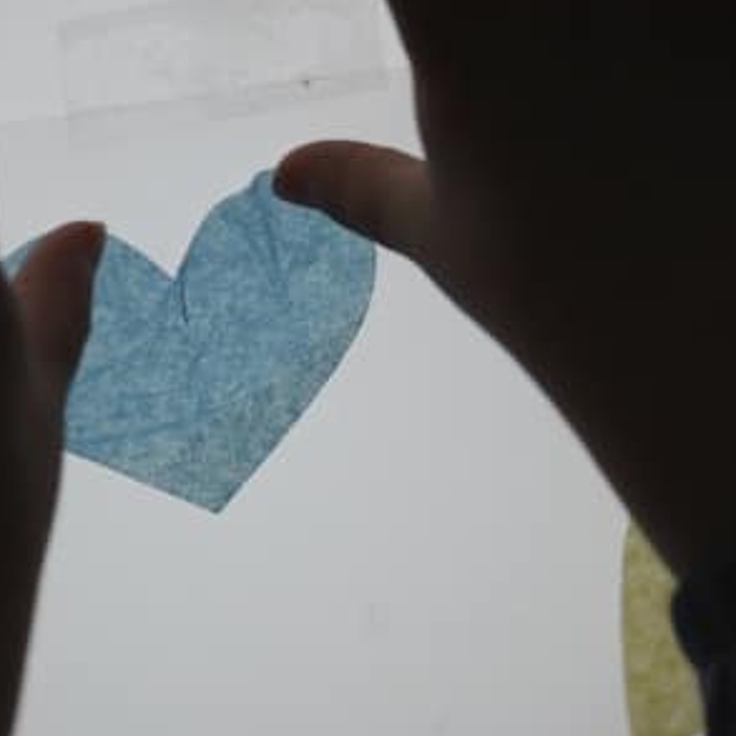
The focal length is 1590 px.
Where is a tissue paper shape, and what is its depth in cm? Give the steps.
Pixel: (214, 345)
Edge pixels: (94, 460), (335, 224)
Span in pixels = sqrt((335 - 94)^2 + (460 - 224)^2) = 337 px
Actual span ≈ 6.8 cm
Distance = focal length * actual span / span in pixels = 1590 * 6.8 / 337 = 32.1 cm
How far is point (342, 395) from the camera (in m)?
0.327
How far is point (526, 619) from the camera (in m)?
0.323
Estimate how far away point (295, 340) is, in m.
0.323
